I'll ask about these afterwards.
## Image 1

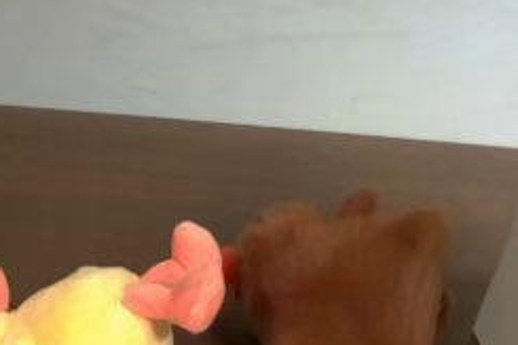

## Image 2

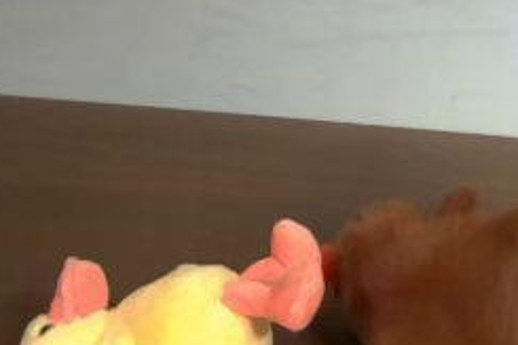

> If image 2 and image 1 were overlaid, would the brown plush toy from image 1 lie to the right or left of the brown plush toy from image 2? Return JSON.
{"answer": "left"}
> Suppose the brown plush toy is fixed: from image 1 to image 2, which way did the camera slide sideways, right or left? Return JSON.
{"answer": "left"}
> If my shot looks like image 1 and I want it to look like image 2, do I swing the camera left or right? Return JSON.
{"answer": "left"}
